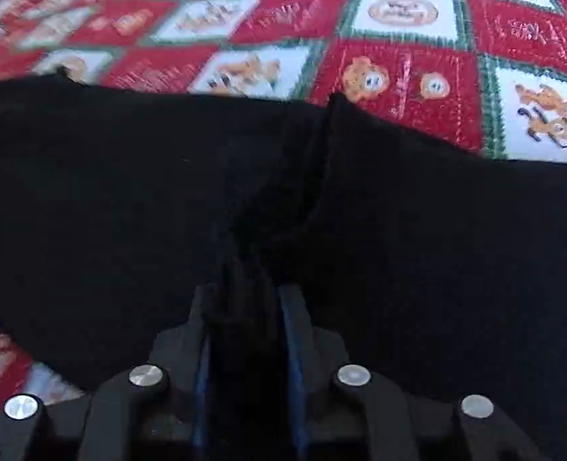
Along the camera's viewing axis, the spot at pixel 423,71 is 22.0 centimetres out.
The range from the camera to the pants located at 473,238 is 14.1 centimetres.
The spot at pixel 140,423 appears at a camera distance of 6.8 centimetres.
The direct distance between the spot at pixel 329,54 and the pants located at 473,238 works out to 16.1 centimetres.
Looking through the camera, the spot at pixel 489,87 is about 20.6 centimetres away.
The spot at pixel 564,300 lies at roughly 12.3 centimetres from the camera.
